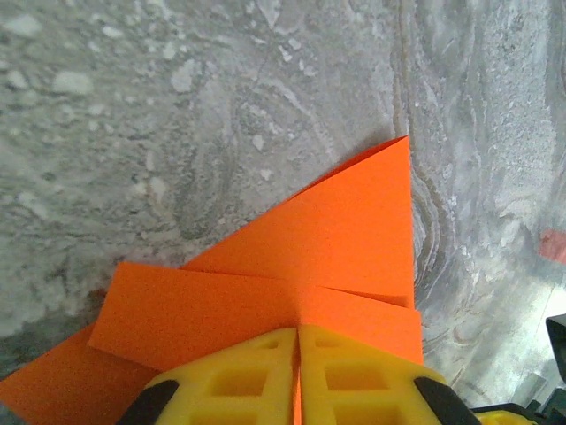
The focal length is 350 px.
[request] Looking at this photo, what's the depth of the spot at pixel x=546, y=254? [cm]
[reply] 26.0 cm
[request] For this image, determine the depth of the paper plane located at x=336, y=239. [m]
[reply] 0.086 m
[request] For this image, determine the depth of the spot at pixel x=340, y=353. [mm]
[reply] 72 mm
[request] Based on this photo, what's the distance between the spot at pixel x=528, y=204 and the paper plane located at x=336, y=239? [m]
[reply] 0.163 m
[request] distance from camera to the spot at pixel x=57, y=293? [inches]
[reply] 2.1 in
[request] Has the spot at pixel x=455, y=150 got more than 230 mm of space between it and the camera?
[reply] no
